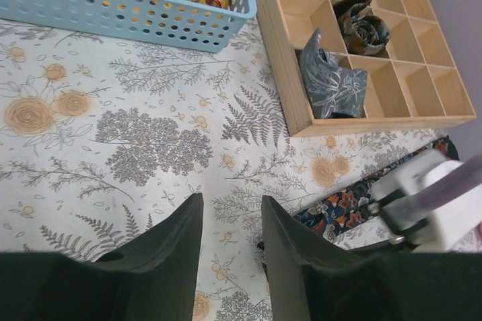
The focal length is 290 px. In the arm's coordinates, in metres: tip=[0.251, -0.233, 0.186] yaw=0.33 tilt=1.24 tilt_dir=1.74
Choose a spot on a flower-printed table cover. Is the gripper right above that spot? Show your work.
Flower-printed table cover: pixel (106, 124)
Going straight down, the gripper lands at: (161, 232)
Gap right in the picture ≈ -0.069 m
Gap up in the picture ≈ 0.110 m
Picture right, in the arm's axes = (cos(yaw), sin(yaw)) = (cos(0.33), sin(0.33)) = (0.946, 0.324)
Picture up, in the arm's axes = (-sin(yaw), cos(yaw)) = (-0.324, 0.946)
Move = gap right × picture right + gap up × picture up = -0.069 × (0.946, 0.324) + 0.110 × (-0.324, 0.946) = (-0.101, 0.082) m
Target = tip + move = (0.251, -0.233) + (-0.101, 0.082) = (0.150, -0.151) m
Length of the move = √((-0.101)² + 0.082²) = 0.130 m
Lined up (within 0.02 m)? 0.130 ≥ 0.02, so no
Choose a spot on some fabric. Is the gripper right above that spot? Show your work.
Fabric: pixel (336, 84)
Going straight down, the gripper lands at: (161, 232)
Gap right in the picture ≈ 0.178 m
Gap up in the picture ≈ 0.178 m
Picture right, in the arm's axes = (cos(yaw), sin(yaw)) = (cos(0.33), sin(0.33)) = (0.946, 0.324)
Picture up, in the arm's axes = (-sin(yaw), cos(yaw)) = (-0.324, 0.946)
Move = gap right × picture right + gap up × picture up = 0.178 × (0.946, 0.324) + 0.178 × (-0.324, 0.946) = (0.111, 0.226) m
Target = tip + move = (0.251, -0.233) + (0.111, 0.226) = (0.362, -0.007) m
Length of the move = √(0.111² + 0.226²) = 0.252 m
Lined up (within 0.02 m)? 0.252 ≥ 0.02, so no
